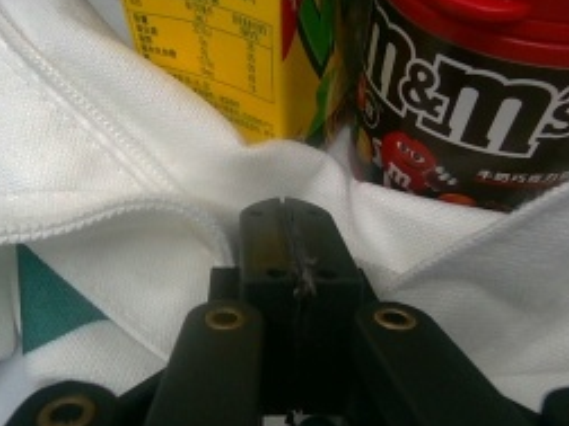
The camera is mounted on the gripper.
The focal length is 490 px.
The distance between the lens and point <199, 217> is eight centimetres.
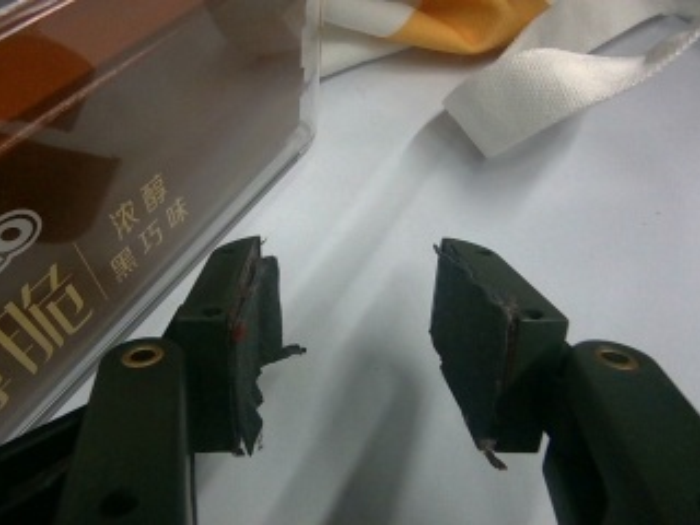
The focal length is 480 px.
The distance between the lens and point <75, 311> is nine centimetres.
